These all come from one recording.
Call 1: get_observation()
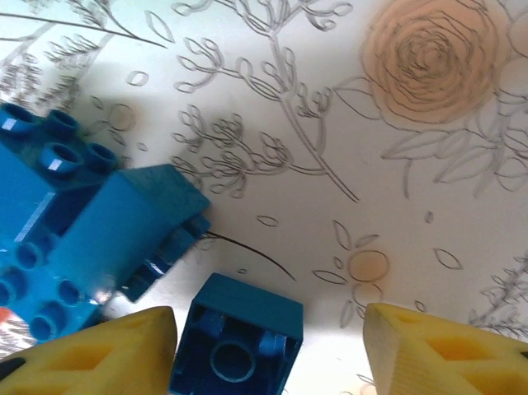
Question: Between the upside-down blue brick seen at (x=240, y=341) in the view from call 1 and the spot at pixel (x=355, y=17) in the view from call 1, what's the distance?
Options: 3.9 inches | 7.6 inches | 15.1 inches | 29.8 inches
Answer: 3.9 inches

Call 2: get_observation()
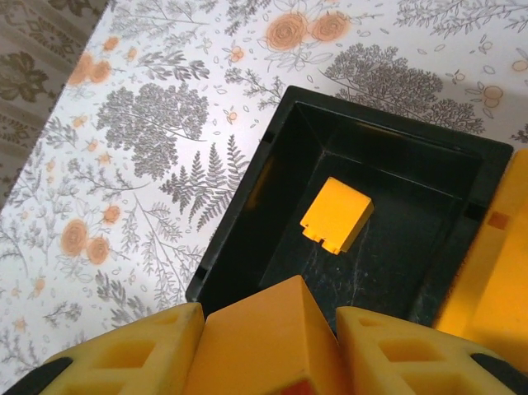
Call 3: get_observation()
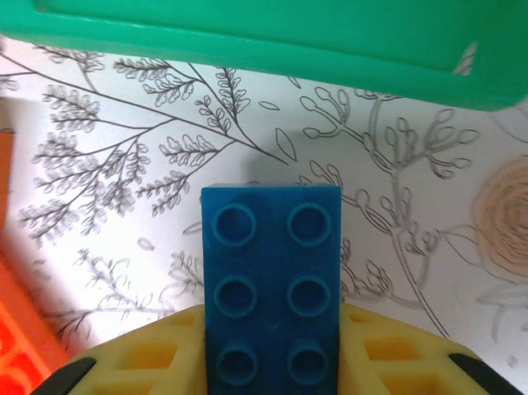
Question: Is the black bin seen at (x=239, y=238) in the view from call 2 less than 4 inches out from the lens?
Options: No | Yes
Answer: No

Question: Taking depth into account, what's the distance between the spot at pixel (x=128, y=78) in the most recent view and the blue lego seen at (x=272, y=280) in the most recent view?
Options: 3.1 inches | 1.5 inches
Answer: 3.1 inches

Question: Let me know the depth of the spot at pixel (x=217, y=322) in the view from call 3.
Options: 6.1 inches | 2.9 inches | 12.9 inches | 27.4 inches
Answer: 2.9 inches

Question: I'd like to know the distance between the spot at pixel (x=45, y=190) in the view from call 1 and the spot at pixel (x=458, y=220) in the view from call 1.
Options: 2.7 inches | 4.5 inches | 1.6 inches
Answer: 4.5 inches

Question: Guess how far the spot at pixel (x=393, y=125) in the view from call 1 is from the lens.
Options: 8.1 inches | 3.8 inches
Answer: 3.8 inches

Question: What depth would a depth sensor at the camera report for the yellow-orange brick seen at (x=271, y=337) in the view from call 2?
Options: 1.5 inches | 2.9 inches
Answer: 2.9 inches

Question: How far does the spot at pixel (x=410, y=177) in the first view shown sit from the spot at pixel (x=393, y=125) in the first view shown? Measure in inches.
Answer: 0.7 inches.

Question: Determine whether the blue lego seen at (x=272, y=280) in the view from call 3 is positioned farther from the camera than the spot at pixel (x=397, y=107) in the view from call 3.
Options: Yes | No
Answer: No

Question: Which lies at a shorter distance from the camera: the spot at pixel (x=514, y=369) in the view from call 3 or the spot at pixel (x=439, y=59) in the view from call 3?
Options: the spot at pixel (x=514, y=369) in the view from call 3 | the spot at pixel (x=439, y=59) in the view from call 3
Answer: the spot at pixel (x=439, y=59) in the view from call 3

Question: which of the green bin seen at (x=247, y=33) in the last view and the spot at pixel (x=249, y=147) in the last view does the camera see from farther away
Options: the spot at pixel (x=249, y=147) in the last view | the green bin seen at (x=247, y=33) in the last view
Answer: the spot at pixel (x=249, y=147) in the last view

